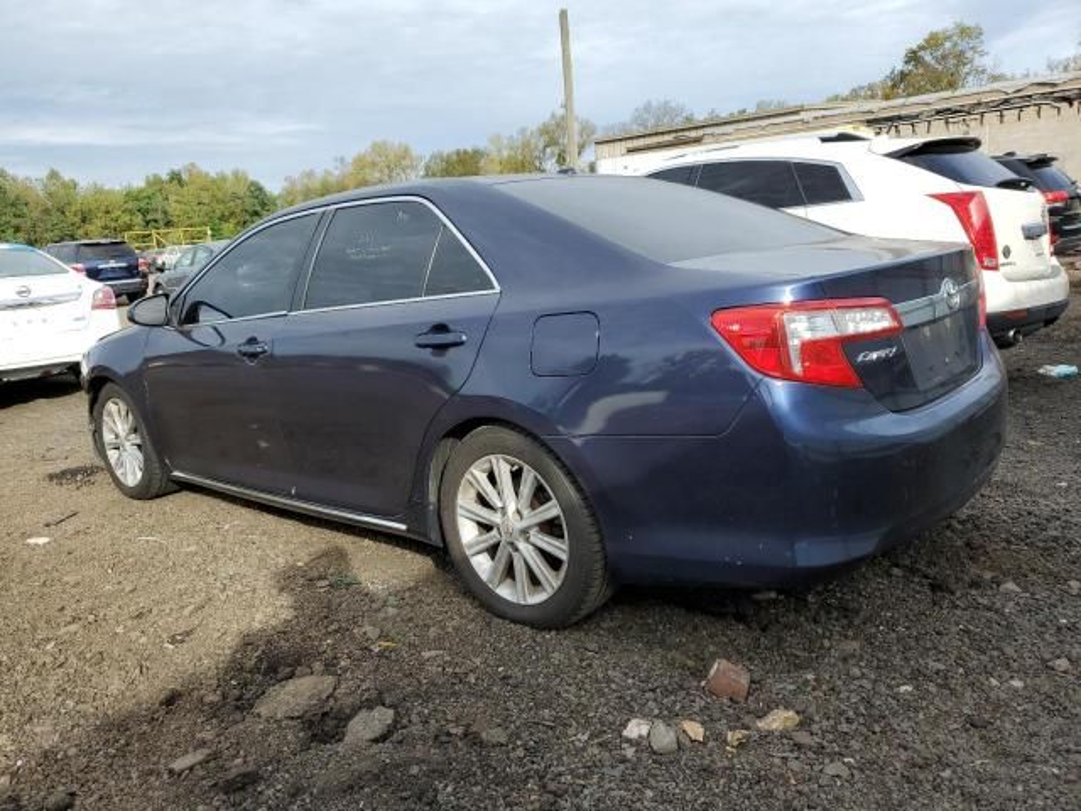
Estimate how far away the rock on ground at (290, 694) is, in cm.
277.5
